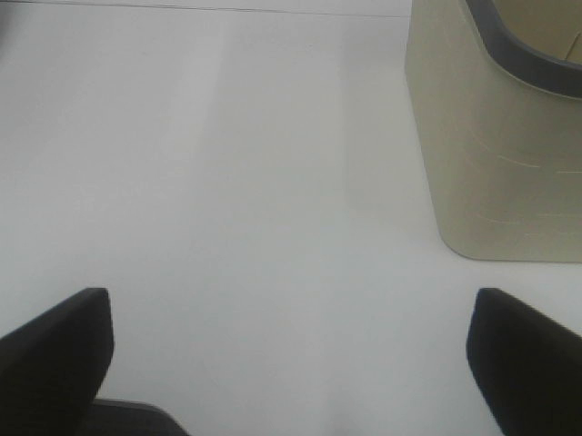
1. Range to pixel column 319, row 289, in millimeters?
392 millimeters
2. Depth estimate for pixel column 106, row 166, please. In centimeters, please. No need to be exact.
49 centimeters
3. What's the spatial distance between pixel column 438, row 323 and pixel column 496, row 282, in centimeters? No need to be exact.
7 centimeters
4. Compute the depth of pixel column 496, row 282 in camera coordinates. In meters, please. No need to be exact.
0.39 meters
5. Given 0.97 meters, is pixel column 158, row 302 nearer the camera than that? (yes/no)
yes
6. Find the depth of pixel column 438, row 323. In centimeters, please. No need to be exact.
37 centimeters
